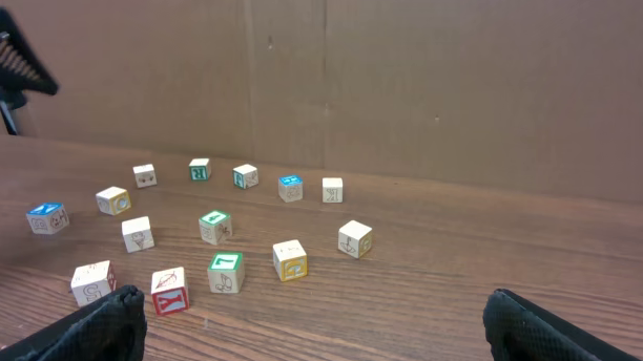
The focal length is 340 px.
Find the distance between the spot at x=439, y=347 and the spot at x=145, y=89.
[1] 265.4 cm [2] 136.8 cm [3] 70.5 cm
3
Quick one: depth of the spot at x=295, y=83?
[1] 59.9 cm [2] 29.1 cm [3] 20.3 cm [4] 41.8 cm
1
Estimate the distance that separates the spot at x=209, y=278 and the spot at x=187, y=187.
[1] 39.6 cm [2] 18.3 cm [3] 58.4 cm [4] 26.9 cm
4
